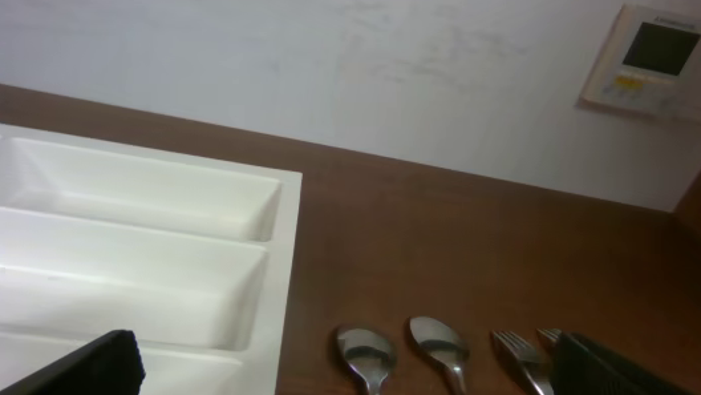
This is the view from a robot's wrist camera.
estimated depth of the spot at pixel (1, 321):
27.1 cm.
the spot at pixel (559, 12) distance from viewpoint:
54.3 cm.
the spot at pixel (357, 9) depth (from camera):
54.0 cm.
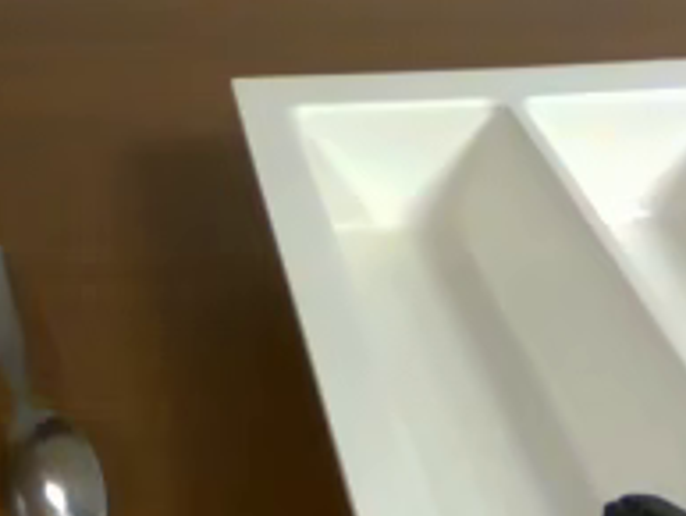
estimated depth of the spot at pixel (662, 318):
32.8 cm.
the spot at pixel (470, 197) distance from viewpoint:
42.8 cm.
the spot at pixel (58, 37) depth (from camera):
53.9 cm.
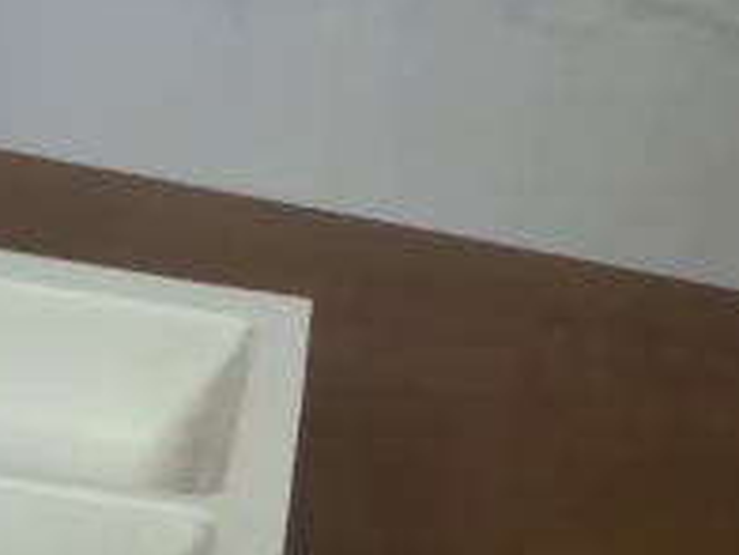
estimated depth of the spot at pixel (661, 466):
47.3 cm.
the spot at pixel (665, 107) distance from viewpoint:
60.0 cm.
the spot at pixel (73, 156) depth (from camera):
62.9 cm.
